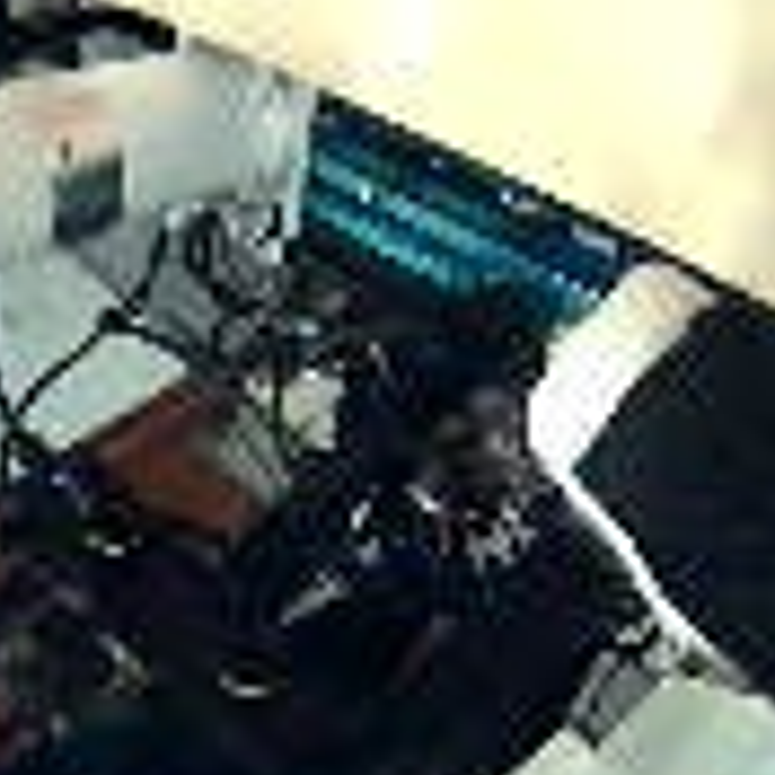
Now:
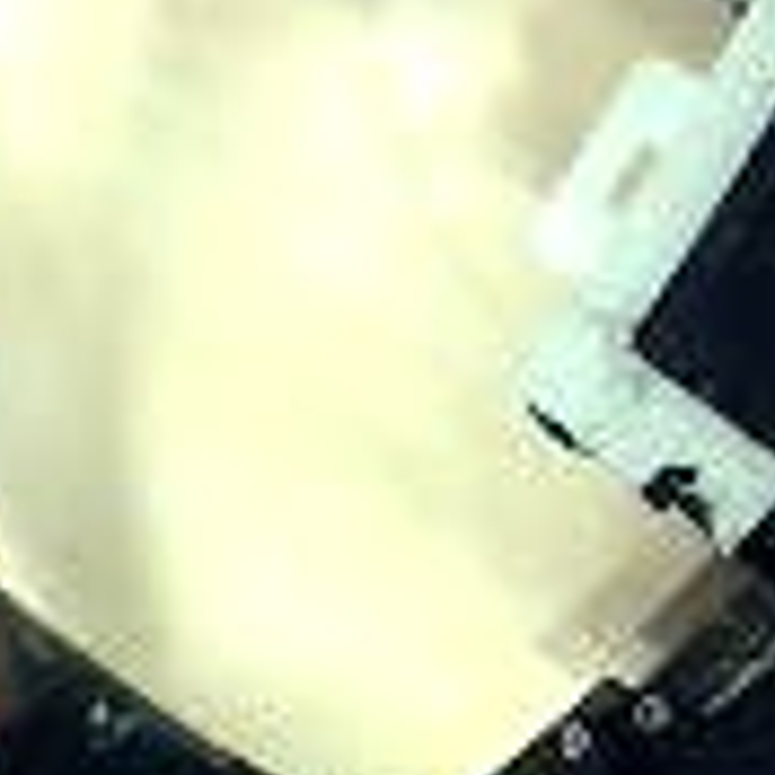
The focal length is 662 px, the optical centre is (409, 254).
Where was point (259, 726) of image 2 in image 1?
out of view
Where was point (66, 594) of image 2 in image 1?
[641, 131]
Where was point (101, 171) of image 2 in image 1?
out of view
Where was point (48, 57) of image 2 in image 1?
out of view
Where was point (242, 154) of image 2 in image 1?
out of view
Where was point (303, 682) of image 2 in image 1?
out of view
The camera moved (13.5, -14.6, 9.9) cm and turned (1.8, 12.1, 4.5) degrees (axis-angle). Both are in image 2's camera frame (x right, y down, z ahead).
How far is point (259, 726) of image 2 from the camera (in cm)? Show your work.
In image 1: out of view, so can't triangulate
Depth by eye ≈ 15.5 cm
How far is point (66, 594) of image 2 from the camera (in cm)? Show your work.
In image 1: (641, 131)
Lens distortion: too large to triangulate
Depth by eye ≈ 16.9 cm
